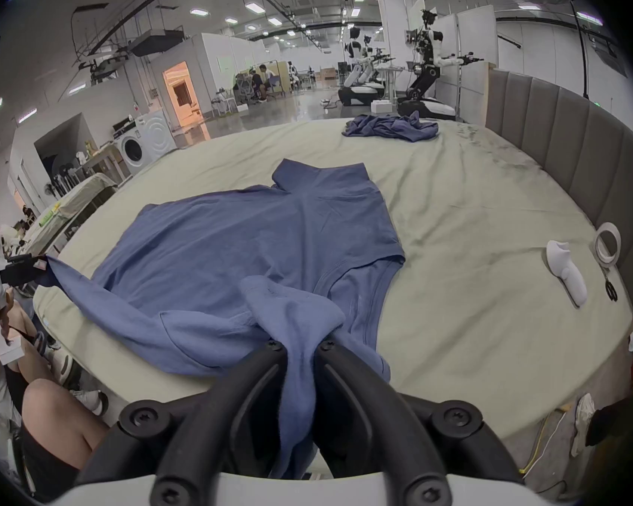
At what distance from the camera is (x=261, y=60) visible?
15.707 feet

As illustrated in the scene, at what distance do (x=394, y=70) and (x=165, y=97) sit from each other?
7241mm

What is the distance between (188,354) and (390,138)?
0.760 metres

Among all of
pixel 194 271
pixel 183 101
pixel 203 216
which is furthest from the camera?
pixel 183 101

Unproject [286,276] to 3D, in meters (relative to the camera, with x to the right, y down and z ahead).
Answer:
(-0.040, 0.031, 0.278)

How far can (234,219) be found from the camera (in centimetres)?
37.8

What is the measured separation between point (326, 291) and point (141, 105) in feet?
28.253

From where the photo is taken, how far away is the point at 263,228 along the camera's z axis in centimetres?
35.0

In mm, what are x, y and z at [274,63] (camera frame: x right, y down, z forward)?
(-1203, -6014, 4879)

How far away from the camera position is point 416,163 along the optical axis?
18.69 inches

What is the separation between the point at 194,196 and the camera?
48.0 cm

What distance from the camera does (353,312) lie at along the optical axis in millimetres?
233

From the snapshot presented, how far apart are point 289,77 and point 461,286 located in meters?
7.675

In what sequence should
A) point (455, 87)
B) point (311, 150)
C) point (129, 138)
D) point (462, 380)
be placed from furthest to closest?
point (455, 87), point (129, 138), point (311, 150), point (462, 380)

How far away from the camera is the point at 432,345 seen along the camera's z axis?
197mm

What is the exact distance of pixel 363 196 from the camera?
37.7cm

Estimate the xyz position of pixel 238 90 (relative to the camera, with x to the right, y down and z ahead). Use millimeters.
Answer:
(-2343, -5050, 5033)

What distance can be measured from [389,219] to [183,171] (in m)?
0.747

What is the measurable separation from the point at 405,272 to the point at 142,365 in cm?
37.8

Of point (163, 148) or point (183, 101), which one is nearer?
point (163, 148)

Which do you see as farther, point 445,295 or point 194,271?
point 194,271

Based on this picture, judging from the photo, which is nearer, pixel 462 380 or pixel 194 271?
pixel 462 380

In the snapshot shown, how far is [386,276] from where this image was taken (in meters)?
0.263
